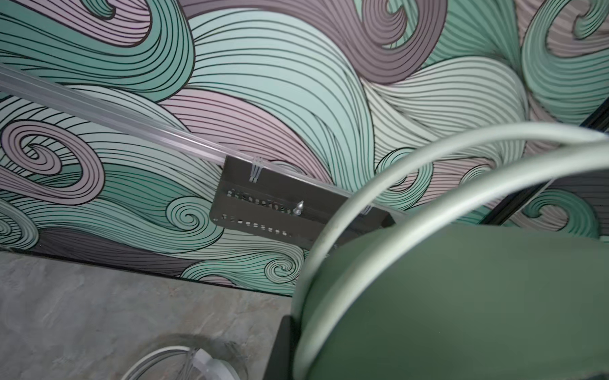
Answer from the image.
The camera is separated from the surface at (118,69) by 37.5 centimetres.
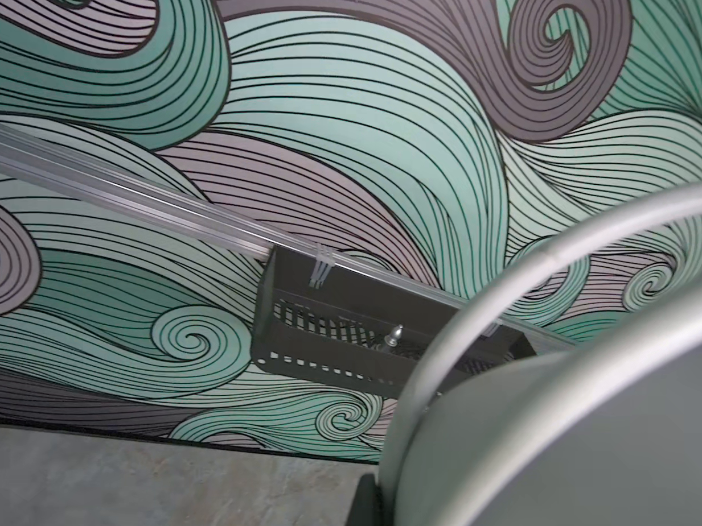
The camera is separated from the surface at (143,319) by 53.8 centimetres.
